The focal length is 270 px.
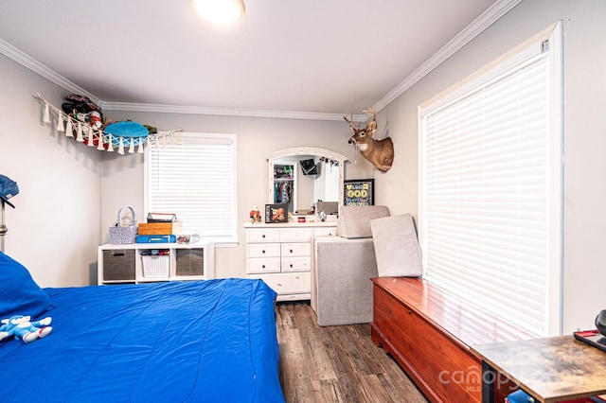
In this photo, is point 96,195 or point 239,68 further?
point 96,195

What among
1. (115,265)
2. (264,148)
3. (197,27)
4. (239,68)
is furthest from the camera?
(264,148)

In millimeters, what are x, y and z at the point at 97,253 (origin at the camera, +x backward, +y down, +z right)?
(-3338, 648, -2586)

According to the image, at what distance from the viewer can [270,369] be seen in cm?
113

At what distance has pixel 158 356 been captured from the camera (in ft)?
3.67

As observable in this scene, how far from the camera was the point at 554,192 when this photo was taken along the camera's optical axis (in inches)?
54.6

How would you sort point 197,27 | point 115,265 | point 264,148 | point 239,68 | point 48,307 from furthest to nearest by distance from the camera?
point 264,148 > point 115,265 > point 239,68 > point 197,27 > point 48,307

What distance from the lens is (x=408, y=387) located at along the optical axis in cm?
191

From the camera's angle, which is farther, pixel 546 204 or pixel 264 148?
pixel 264 148

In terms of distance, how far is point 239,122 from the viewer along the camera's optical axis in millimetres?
3680

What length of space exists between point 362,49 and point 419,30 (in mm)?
442

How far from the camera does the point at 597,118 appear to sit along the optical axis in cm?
122

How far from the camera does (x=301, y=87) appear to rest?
2.94 m

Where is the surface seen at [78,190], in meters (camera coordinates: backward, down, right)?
(-3.00, -0.12, -2.53)

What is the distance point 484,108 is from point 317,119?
230 cm

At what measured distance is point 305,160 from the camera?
3.84m

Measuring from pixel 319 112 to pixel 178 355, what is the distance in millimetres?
3349

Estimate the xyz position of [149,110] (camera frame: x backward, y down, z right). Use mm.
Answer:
(-3469, -1192, -2008)

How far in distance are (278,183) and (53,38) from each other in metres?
2.54

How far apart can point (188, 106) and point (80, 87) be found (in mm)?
1104

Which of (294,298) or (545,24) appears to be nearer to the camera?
(545,24)

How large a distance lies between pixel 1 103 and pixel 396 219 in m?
3.53

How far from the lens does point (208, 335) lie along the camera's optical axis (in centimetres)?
129
